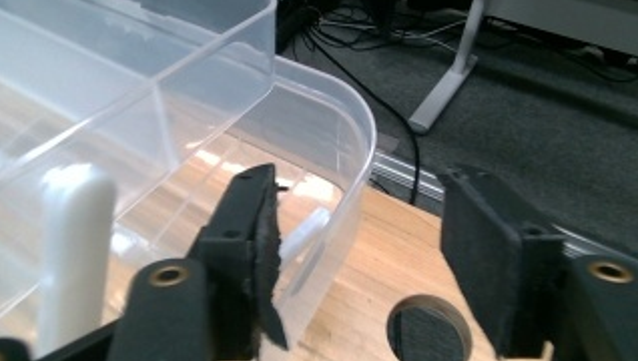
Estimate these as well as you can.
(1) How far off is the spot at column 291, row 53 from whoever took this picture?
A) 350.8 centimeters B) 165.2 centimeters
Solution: B) 165.2 centimeters
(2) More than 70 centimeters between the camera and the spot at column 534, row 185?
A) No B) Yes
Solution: B) Yes
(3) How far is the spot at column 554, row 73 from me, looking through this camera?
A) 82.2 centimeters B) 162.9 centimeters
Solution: B) 162.9 centimeters
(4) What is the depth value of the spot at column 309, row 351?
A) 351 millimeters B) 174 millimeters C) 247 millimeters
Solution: C) 247 millimeters
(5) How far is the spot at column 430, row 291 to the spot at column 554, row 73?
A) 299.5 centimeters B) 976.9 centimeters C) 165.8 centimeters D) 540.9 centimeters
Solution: C) 165.8 centimeters
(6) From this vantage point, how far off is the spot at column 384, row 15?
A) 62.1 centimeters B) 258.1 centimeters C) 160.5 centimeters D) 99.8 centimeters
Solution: C) 160.5 centimeters
